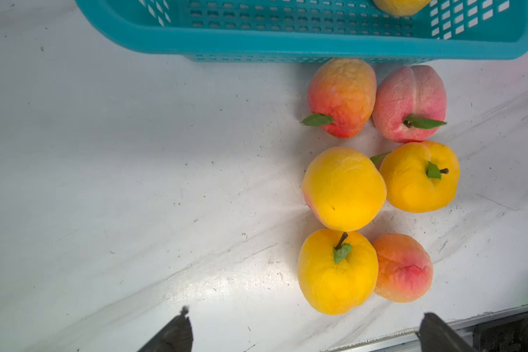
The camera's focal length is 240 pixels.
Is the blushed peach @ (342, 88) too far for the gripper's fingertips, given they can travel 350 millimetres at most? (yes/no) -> no
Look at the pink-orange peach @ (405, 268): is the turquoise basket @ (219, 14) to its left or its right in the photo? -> left
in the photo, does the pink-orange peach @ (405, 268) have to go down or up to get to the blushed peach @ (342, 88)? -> up
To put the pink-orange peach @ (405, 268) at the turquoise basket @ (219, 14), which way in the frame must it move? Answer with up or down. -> up
